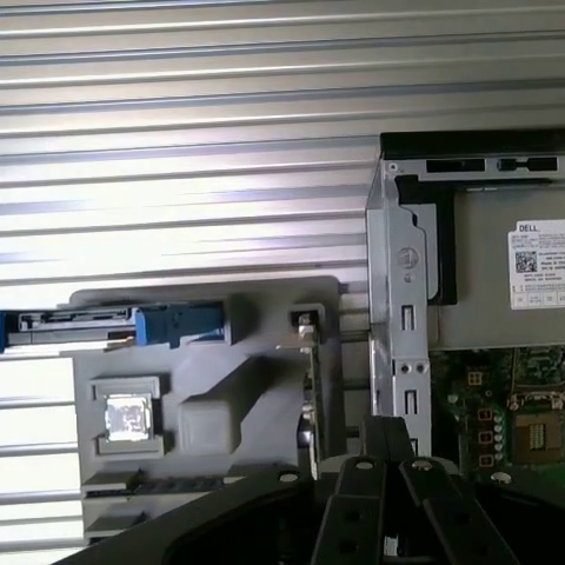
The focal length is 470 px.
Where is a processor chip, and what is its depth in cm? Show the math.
Position in the image: (128, 420)
Edges: (105, 417), (151, 417)
Apparent size = 151 - 105 = 46 px
Real size ~ 3.6 cm
Depth = focal length * real size / apparent size = 470 * 3.6 / 46 = 36.8 cm
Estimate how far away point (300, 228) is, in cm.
37.8
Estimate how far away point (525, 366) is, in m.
0.37
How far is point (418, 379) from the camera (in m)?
0.21
